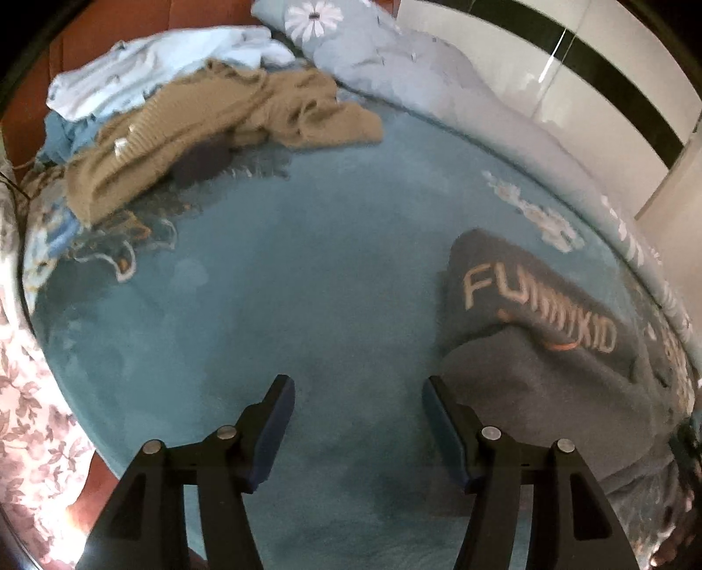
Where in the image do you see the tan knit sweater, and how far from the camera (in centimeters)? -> (210, 127), 18.0cm
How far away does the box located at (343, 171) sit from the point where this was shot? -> Not in frame.
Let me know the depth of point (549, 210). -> 36.2cm.
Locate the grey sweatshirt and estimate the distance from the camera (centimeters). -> (539, 350), 11.7cm
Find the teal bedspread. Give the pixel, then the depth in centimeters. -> (285, 285), 16.1cm
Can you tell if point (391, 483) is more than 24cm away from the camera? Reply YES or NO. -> NO.
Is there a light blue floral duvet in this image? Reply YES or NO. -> YES.
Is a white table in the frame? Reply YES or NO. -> NO.
